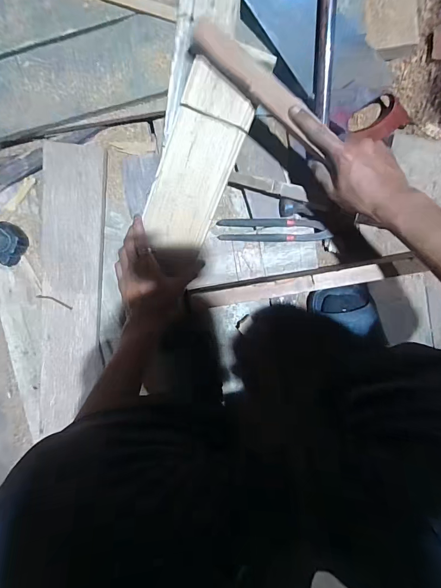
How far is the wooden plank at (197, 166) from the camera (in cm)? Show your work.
Endpoints: (220, 75), (162, 250)
Real span: about 27.5 cm
Apparent span = sqrt((220 - 162)^2 + (250 - 75)^2) = 184 px
Focal length: about 320 px
Distance = focal length * real span / apparent span = 320 * 27.5 / 184 = 47.8 cm
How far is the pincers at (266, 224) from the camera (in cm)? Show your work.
Endpoints: (218, 235), (332, 235)
Real span: about 20.0 cm
Apparent span = 332 - 218 = 114 px
Distance = focal length * real span / apparent span = 320 * 20.0 / 114 = 56.1 cm
